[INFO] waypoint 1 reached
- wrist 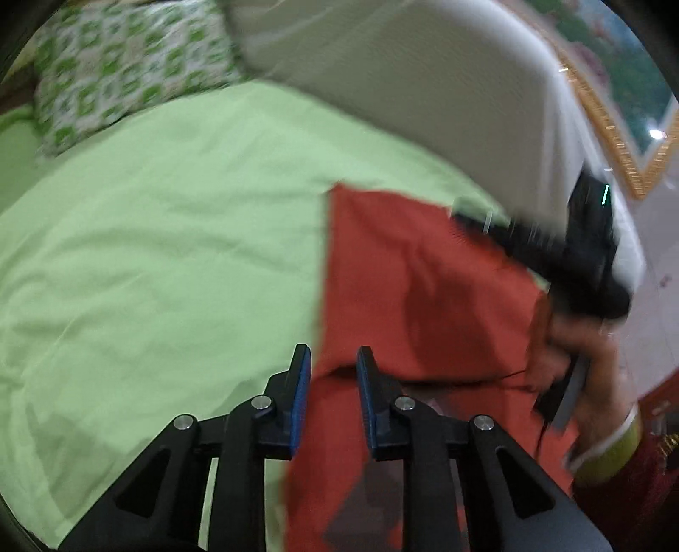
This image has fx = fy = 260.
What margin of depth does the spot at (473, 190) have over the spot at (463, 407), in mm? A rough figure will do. The extra depth of the spot at (473, 190) over the spot at (463, 407) is 202 millimeters.
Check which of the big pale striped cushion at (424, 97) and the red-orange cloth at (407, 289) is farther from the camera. Between the big pale striped cushion at (424, 97) and the red-orange cloth at (407, 289), the more distant from the lens is the big pale striped cushion.
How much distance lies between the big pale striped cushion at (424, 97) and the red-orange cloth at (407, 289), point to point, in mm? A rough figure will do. Straight-line distance, the big pale striped cushion at (424, 97) to the red-orange cloth at (407, 289): 359 millimeters.
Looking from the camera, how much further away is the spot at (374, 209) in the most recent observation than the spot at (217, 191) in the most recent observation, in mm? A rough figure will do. The depth gap between the spot at (217, 191) in the most recent observation and the farther spot at (374, 209) in the most recent observation is 62 millimeters.
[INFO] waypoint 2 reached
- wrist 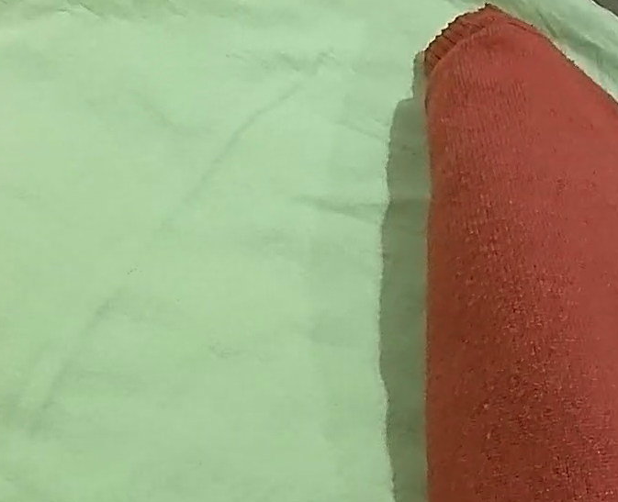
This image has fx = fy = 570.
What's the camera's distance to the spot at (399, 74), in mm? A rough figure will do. In camera coordinates, the spot at (399, 74) has a depth of 216 millimeters.
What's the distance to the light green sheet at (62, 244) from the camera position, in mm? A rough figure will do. The range from the camera to the light green sheet at (62, 244) is 146 millimeters.
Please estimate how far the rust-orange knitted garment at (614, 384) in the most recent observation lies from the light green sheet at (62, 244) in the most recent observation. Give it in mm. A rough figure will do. Straight-line distance, the rust-orange knitted garment at (614, 384) in the most recent observation to the light green sheet at (62, 244) in the most recent observation: 146 millimeters.
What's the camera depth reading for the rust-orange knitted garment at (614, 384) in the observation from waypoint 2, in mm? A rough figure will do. The z-distance from the camera to the rust-orange knitted garment at (614, 384) in the observation from waypoint 2 is 115 millimeters.
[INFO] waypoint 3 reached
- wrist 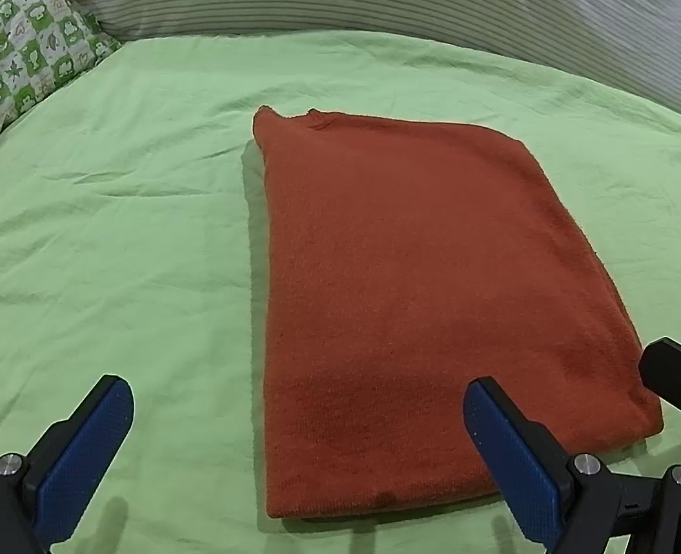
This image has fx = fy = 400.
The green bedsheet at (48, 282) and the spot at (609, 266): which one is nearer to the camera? Between the green bedsheet at (48, 282) and the spot at (609, 266), the one more in the foreground is the green bedsheet at (48, 282).
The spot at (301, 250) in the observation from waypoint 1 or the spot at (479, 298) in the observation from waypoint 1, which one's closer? Of the spot at (479, 298) in the observation from waypoint 1 and the spot at (301, 250) in the observation from waypoint 1, the camera is closer to the spot at (301, 250) in the observation from waypoint 1.
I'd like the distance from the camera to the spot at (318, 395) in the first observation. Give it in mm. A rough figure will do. The distance from the camera to the spot at (318, 395) in the first observation is 168 millimeters.
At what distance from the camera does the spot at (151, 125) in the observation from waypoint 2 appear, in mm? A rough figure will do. The distance between the lens and the spot at (151, 125) in the observation from waypoint 2 is 173 millimeters.
